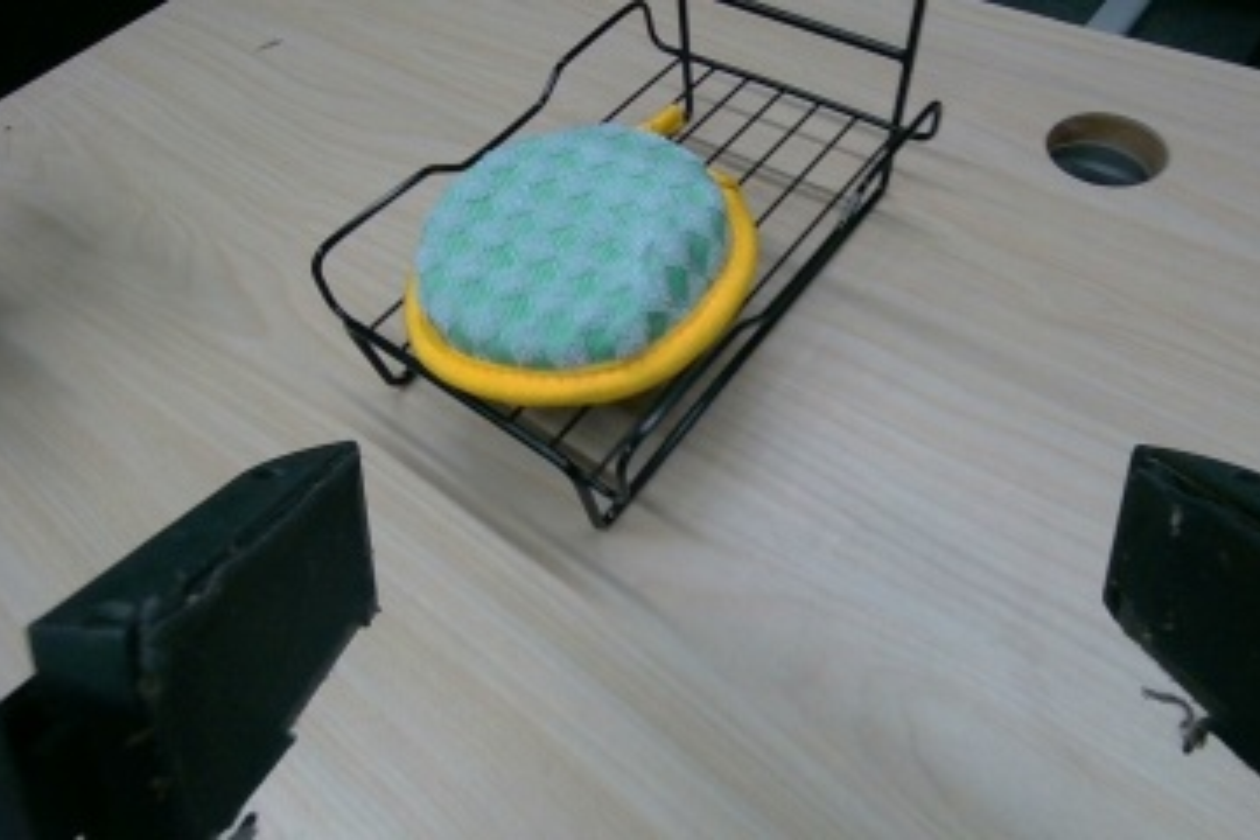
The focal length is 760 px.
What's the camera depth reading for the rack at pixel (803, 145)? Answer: 35.4 cm
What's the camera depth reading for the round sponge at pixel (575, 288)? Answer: 23.1 cm
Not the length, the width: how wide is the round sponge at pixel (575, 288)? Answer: 11.0 cm
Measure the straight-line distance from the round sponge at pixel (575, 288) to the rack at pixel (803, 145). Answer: 17.7 cm
